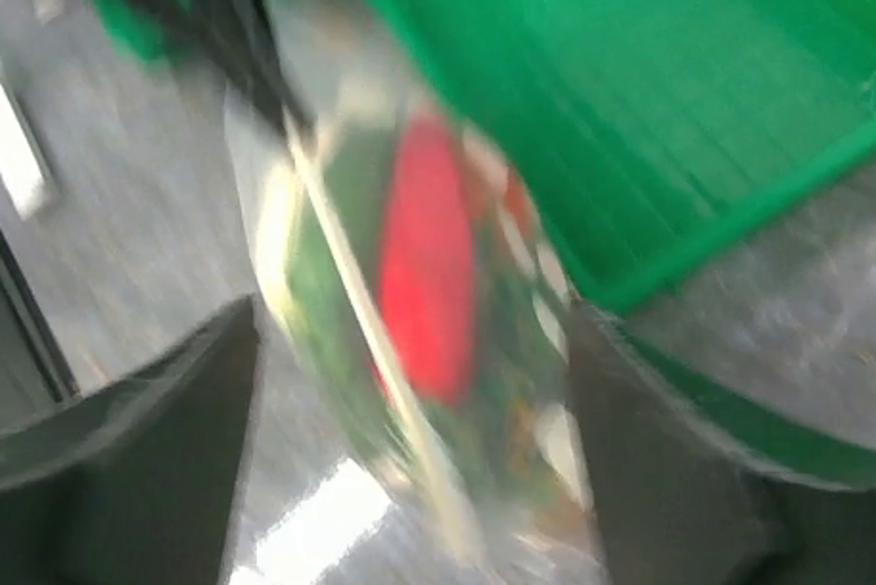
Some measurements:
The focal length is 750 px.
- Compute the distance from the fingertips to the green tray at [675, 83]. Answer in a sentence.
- From the end effector fingertips to the green tray at [675, 83] it is 37.0 centimeters.
